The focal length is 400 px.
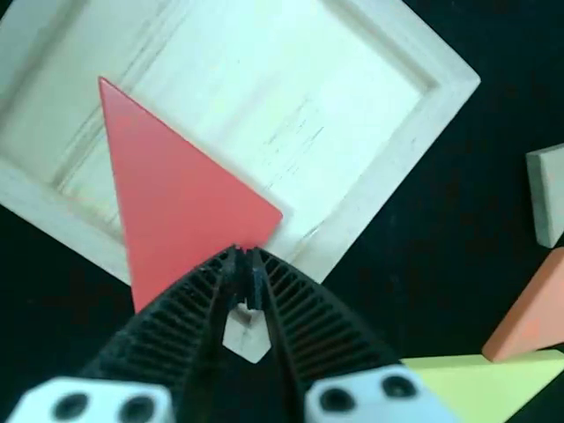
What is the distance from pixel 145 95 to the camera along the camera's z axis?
12.7 cm

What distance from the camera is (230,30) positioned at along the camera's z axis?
12.7 cm

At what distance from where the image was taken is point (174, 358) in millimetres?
84

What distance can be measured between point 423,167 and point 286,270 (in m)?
0.065

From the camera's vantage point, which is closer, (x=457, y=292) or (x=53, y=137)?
(x=53, y=137)

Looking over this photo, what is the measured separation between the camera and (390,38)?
0.429ft

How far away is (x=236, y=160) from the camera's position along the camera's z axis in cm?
13.4

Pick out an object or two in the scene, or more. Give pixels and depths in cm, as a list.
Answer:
- red triangle [167, 203]: 13.0 cm
- tray [441, 89]: 13.3 cm

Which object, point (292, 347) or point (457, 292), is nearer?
point (292, 347)

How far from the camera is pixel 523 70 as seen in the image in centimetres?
14.2

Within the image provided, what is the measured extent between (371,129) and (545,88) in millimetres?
66

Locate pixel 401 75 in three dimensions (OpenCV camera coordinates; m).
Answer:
(0.042, -0.044, 0.135)

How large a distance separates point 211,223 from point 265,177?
2.4 centimetres

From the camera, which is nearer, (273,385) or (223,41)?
(223,41)

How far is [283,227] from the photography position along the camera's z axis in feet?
0.458

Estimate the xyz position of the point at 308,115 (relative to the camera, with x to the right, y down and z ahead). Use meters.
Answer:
(0.011, -0.030, 0.134)

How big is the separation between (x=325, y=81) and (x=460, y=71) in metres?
0.044

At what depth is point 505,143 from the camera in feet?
0.477
